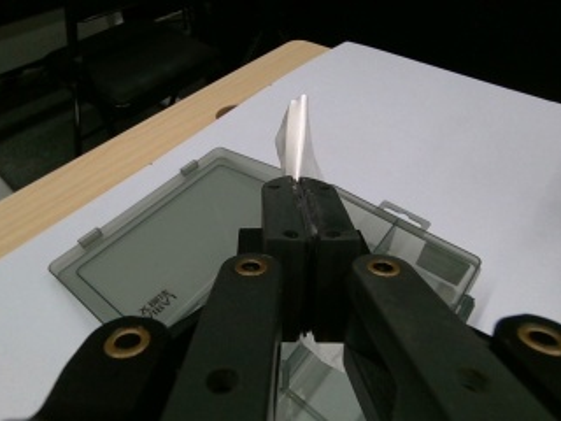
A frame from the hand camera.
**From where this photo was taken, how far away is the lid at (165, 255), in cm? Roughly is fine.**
32

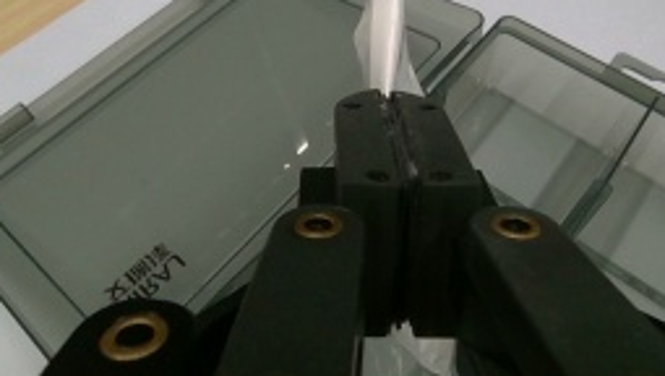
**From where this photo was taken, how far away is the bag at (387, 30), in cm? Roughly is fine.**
13

